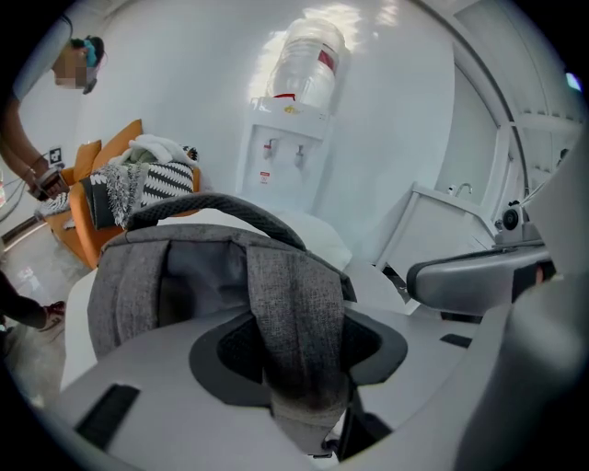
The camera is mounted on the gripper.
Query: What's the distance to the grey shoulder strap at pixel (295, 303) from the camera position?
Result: About 0.088 m
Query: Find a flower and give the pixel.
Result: Not found
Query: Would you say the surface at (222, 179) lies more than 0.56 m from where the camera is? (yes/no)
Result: Yes
